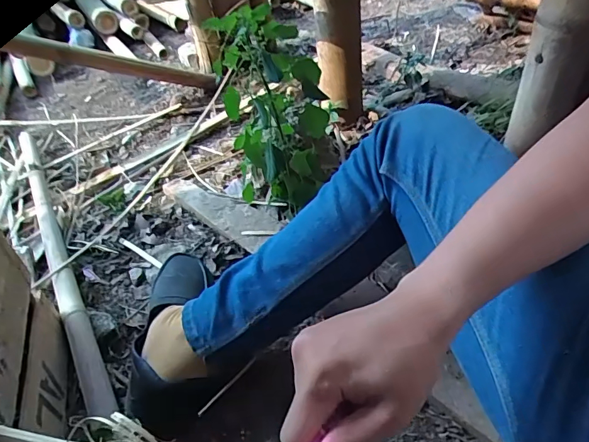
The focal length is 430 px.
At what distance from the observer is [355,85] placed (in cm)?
95.8

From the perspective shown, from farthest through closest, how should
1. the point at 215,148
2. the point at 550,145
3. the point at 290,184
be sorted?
the point at 215,148 → the point at 290,184 → the point at 550,145

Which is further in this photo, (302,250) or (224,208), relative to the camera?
(224,208)

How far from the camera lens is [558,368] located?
32.4 cm

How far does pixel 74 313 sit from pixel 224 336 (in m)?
0.289

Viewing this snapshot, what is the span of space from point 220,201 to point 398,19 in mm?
953

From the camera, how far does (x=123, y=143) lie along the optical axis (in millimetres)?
1112

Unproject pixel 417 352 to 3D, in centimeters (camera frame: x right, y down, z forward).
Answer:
(7.4, 7.9, 25.9)

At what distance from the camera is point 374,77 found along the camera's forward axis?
114.4 centimetres

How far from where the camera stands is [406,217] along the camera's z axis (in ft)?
1.568

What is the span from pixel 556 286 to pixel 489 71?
35.46 inches

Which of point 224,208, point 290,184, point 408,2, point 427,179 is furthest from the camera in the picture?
point 408,2

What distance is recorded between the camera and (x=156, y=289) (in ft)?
1.960

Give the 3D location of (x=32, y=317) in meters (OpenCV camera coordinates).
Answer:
(-0.342, 0.126, 0.563)

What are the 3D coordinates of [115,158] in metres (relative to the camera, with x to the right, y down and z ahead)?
(-0.443, -0.155, 1.067)

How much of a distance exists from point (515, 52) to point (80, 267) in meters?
1.155

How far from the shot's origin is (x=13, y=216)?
2.911 ft

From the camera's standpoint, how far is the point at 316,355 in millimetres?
257

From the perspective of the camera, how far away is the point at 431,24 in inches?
54.00

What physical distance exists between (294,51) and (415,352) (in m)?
1.237

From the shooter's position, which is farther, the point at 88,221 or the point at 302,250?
the point at 88,221

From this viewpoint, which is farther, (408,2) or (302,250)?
(408,2)

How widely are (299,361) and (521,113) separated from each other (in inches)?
15.81
